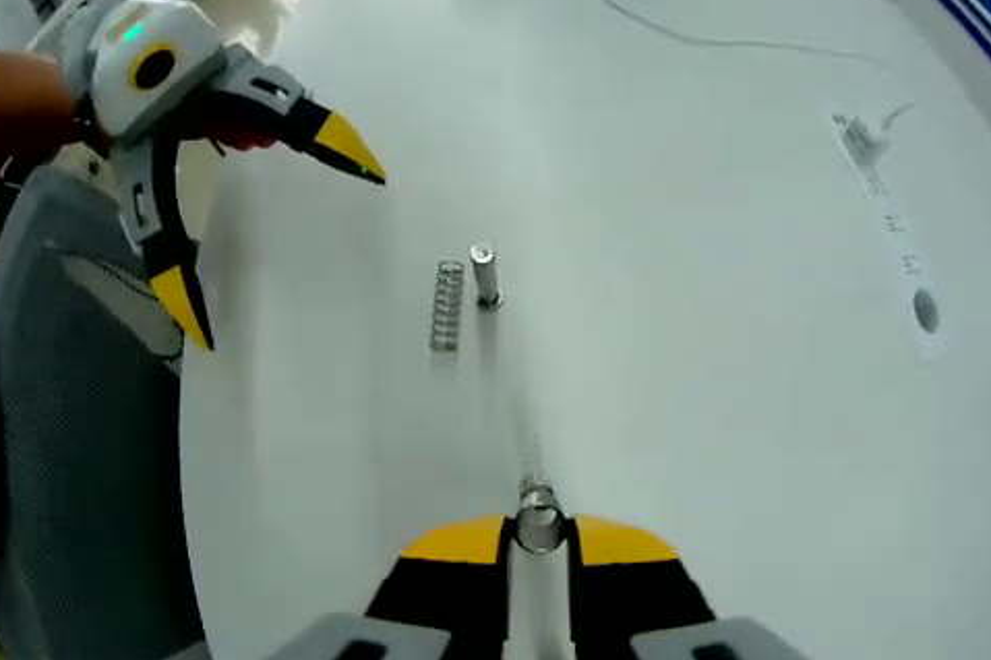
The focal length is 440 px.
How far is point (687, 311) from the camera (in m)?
0.26
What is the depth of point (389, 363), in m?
0.24
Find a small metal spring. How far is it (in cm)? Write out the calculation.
Position in the image: (447, 288)
Opposite edges: (442, 351), (451, 260)
Size in the image = √((451 - 442)² + (351 - 260)²) = 91 px
Actual size ≈ 5.7 cm
Distance = focal length · actual size / size in the image = 440 · 5.7 / 91 = 27.6 cm
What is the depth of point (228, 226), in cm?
26.9
